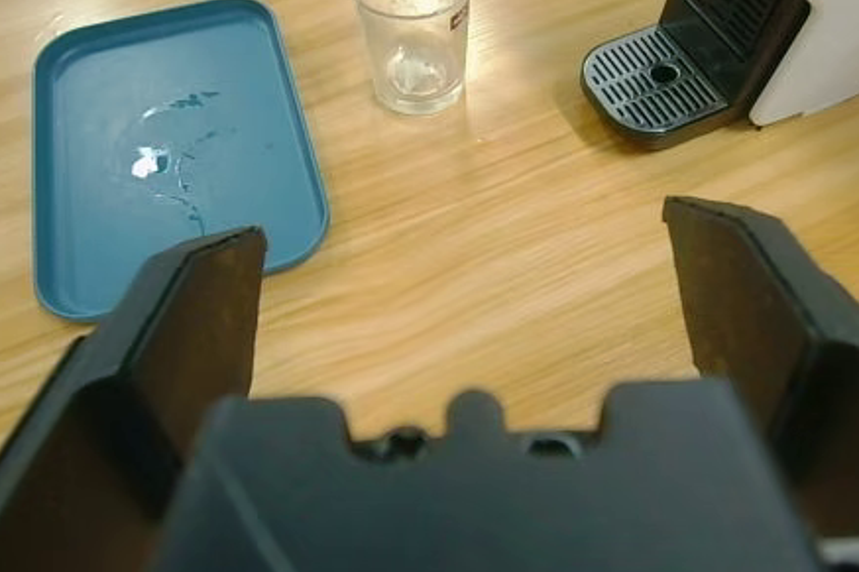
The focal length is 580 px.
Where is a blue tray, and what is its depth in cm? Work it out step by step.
Position in the image: (173, 138)
Endpoints: (33, 188), (301, 116)
Apparent size = sqrt((301 - 33)^2 + (188 - 116)^2) = 278 px
Real size: about 17.3 cm
Depth = focal length * real size / apparent size = 580 * 17.3 / 278 = 36.1 cm
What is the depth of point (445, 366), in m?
0.324
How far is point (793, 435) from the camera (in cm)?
8.2
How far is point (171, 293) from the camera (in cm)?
8.9
